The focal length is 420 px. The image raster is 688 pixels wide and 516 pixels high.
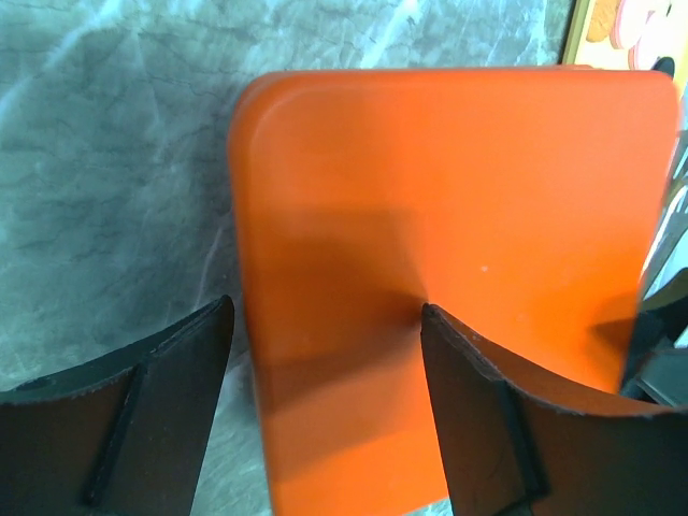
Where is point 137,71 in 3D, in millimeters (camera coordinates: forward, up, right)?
(133, 61, -66)

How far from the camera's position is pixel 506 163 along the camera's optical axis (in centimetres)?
14.3

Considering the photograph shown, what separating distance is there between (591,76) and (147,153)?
158mm

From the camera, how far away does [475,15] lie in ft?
0.712

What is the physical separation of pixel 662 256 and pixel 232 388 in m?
0.635

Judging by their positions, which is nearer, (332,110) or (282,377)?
(332,110)

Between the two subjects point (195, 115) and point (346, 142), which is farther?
point (195, 115)

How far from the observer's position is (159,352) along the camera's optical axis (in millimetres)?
95

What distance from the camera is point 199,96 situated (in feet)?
0.484

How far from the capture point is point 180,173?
5.98 inches

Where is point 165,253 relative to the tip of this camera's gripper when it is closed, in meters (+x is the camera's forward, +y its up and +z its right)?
(0.008, 0.021, -0.061)

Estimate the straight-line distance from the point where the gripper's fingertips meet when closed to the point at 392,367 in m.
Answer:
0.033

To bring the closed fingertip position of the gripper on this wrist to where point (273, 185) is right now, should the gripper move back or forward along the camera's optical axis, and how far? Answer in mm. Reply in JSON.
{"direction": "back", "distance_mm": 32}

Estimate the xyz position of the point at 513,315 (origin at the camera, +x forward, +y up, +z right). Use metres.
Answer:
(0.169, -0.022, 0.069)

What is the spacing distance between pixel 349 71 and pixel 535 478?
107 mm

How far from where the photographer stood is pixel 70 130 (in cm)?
12.8

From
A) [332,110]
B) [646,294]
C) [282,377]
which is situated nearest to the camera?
[332,110]

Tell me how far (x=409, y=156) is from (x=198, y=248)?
0.293ft

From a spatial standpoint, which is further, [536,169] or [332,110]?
[536,169]

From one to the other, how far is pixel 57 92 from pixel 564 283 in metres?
0.194

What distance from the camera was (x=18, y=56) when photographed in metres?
0.115

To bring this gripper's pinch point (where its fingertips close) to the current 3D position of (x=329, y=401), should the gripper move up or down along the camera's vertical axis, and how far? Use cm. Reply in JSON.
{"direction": "down", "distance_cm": 3.2}

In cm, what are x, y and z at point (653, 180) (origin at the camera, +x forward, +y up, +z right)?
(17.4, 3.4, 13.0)

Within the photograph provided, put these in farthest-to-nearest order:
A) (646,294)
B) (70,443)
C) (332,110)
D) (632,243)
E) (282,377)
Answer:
(646,294), (632,243), (282,377), (332,110), (70,443)

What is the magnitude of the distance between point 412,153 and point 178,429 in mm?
100

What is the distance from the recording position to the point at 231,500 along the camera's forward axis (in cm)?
21.9

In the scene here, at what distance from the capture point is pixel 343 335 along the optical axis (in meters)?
0.143
